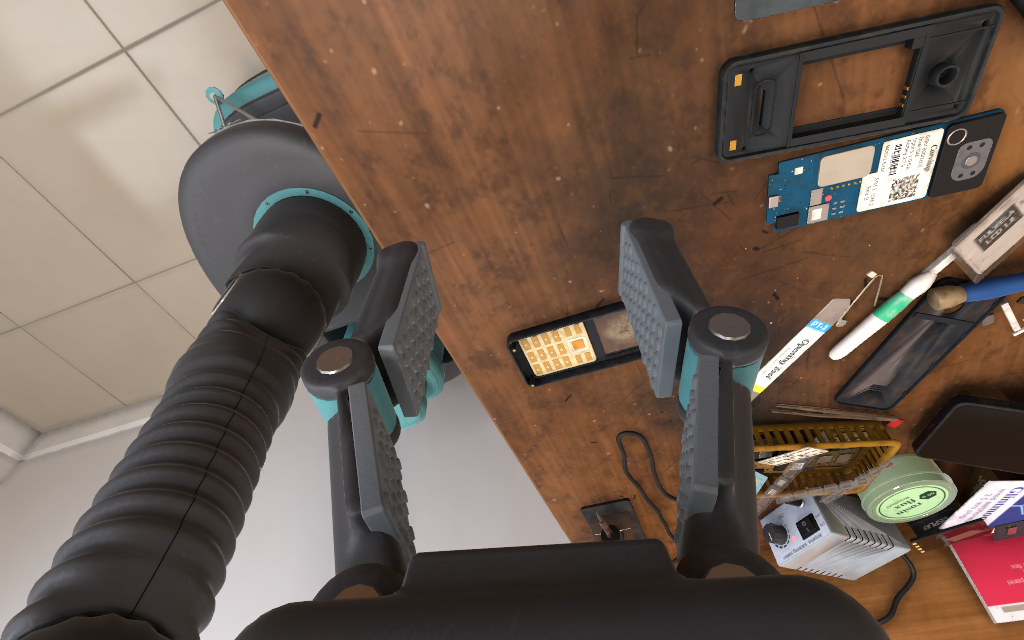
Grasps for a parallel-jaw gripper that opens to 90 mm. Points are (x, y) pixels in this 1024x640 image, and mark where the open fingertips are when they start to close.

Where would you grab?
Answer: [[868, 297], [902, 313]]

